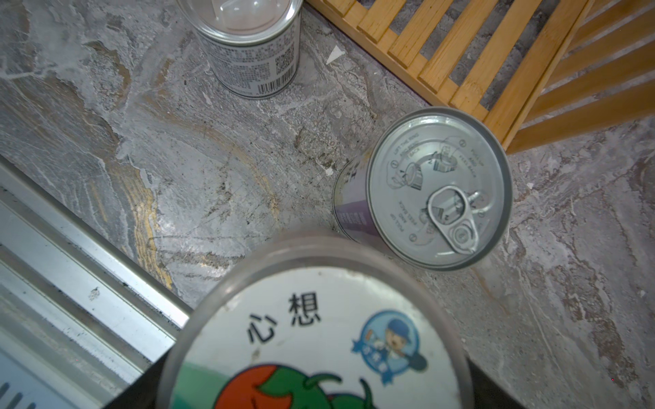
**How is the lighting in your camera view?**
Dim, darker towards the corners

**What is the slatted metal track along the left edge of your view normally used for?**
Guiding a sliding door or window

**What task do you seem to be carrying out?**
I seem to be handling or moving a container with a printed lid above a marbled floor.

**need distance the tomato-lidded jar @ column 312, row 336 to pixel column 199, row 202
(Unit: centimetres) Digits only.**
15

